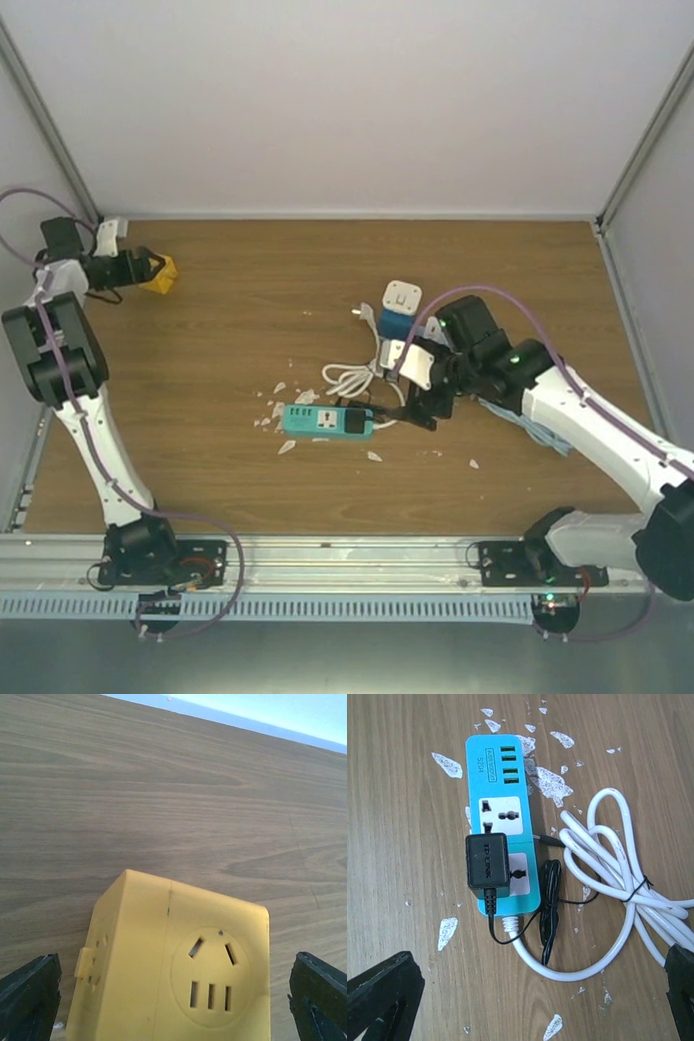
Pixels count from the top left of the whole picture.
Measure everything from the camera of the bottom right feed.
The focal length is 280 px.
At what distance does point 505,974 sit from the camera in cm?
23.4

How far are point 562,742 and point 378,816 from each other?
19.2cm

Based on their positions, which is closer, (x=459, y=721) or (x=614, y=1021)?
(x=614, y=1021)

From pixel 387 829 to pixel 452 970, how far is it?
0.134 m

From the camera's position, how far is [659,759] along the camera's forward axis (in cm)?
29.5

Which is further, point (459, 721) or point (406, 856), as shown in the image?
point (459, 721)

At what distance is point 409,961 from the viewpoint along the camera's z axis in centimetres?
9.0

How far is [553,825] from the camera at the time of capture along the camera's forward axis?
26.8 centimetres

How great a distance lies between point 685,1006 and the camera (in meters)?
0.079

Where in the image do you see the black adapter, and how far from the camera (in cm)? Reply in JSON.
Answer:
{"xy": [485, 860], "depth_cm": 17.5}

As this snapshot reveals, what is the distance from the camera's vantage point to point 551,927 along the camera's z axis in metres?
0.225

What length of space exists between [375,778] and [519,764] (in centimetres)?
13.3

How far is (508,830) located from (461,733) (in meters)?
0.126

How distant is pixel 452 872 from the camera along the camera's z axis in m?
0.251

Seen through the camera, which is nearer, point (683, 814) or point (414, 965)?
point (414, 965)

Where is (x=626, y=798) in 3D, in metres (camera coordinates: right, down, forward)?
(0.108, -0.070, 0.281)

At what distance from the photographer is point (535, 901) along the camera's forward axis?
0.219m

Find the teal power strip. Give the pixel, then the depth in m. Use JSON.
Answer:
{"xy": [501, 813], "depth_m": 0.236}

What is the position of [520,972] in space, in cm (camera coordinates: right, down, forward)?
(0.0, 8.7, 23.5)

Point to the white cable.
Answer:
(621, 883)
